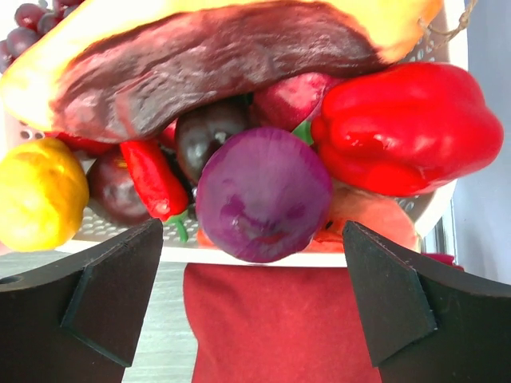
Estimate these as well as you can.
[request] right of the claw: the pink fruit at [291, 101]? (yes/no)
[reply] Yes.
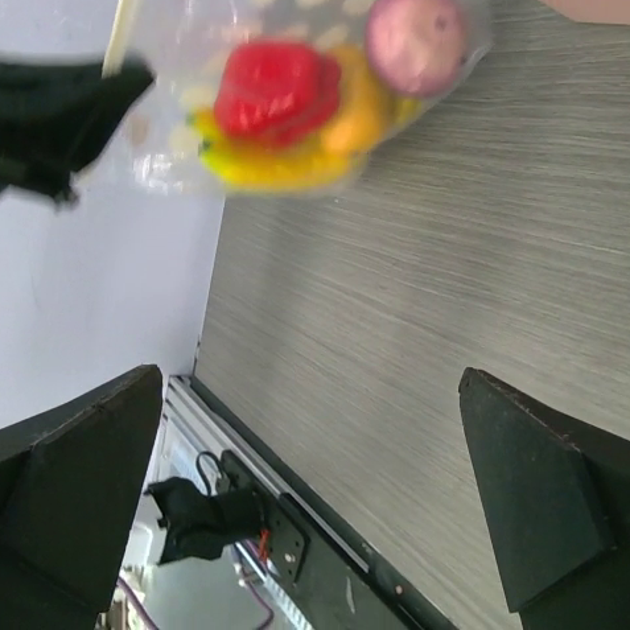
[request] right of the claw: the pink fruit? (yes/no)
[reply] Yes.
